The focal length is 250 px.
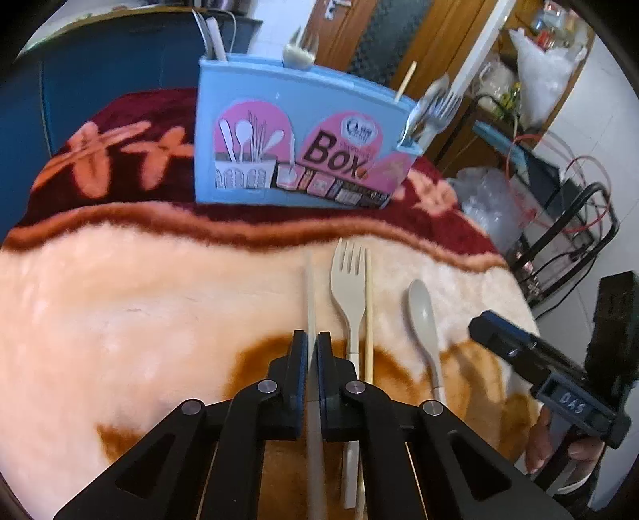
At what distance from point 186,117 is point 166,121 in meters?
0.03

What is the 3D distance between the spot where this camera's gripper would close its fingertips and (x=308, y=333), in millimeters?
4

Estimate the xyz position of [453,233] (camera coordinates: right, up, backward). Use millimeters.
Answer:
(163, 48, -254)

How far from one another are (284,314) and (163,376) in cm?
7.5

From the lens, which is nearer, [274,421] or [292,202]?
[274,421]

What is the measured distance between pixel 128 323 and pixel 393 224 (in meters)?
0.22

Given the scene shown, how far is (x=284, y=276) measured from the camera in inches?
5.98

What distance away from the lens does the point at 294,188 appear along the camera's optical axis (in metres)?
0.18

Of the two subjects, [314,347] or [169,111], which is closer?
[314,347]

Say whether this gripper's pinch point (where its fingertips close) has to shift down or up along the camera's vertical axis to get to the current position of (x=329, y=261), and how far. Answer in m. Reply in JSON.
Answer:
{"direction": "up", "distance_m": 0.044}

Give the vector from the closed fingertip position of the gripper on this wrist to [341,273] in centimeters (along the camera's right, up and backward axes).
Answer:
(1.8, 3.6, -3.3)

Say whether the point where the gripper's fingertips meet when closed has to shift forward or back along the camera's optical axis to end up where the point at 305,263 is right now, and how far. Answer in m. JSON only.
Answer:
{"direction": "forward", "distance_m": 0.031}

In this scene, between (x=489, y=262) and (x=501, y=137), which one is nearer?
(x=489, y=262)

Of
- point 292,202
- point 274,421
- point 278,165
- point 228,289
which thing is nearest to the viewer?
point 274,421

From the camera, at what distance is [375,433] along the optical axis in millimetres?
57

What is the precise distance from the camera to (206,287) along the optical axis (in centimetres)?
13.1

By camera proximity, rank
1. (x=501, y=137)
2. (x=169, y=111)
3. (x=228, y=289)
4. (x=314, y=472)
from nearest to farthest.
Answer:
(x=314, y=472), (x=228, y=289), (x=169, y=111), (x=501, y=137)

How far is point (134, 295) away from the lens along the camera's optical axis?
11.2cm

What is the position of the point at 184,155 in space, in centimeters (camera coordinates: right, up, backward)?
(-12.3, 11.3, -19.2)

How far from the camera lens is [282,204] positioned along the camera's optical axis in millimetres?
190

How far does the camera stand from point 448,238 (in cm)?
24.4

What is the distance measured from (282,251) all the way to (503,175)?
522mm

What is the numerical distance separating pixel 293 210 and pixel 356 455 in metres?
0.17

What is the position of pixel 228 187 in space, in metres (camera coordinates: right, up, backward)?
(-0.063, 0.063, -0.166)

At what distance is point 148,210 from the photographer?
0.473ft

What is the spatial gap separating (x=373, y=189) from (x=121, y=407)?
242 mm

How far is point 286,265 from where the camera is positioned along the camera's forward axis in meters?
0.16
